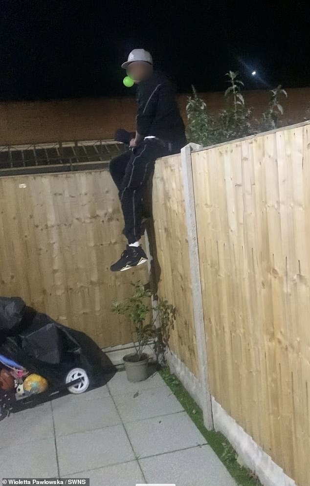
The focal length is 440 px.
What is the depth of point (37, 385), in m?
3.939
